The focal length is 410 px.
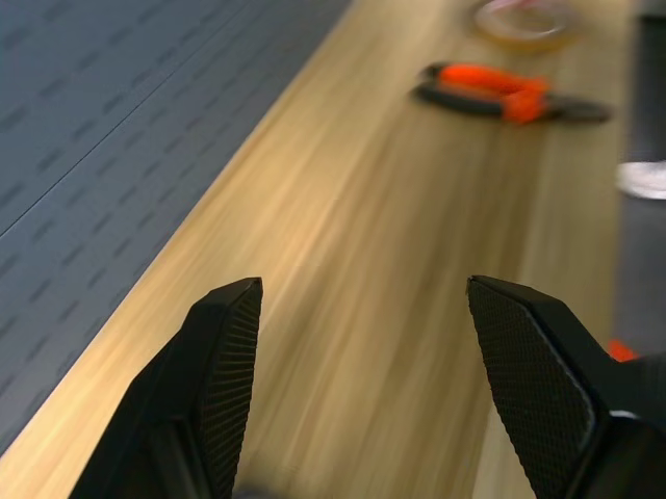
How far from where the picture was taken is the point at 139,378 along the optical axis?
64mm

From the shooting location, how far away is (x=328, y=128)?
34.7cm

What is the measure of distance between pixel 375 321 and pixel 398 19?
354mm

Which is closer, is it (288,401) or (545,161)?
(288,401)

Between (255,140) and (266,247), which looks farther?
(255,140)

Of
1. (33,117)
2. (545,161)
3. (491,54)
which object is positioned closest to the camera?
(33,117)

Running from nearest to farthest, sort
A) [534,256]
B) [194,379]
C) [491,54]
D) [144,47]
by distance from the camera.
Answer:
[194,379] < [144,47] < [534,256] < [491,54]

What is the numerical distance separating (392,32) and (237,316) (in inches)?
16.92

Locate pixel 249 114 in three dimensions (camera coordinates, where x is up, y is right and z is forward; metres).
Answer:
(0.109, -0.066, 0.325)

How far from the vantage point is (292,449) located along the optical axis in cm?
21.7

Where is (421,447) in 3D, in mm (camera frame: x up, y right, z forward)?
(-101, 46, 211)

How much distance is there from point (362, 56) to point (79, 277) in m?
0.319

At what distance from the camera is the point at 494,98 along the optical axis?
0.342 metres

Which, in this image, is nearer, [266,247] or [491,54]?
[266,247]

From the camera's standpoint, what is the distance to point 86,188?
0.704ft

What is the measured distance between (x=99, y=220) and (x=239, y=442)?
19.5 centimetres

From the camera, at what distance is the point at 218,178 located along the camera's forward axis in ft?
1.037

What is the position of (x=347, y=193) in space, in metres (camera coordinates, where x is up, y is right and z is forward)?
(0.043, 0.011, 0.306)

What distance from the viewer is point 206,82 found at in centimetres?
27.0

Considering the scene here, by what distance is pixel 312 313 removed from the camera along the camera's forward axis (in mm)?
256

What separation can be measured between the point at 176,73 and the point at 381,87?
19.5 cm

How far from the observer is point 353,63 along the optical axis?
1.299ft

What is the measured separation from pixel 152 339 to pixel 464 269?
0.202 meters
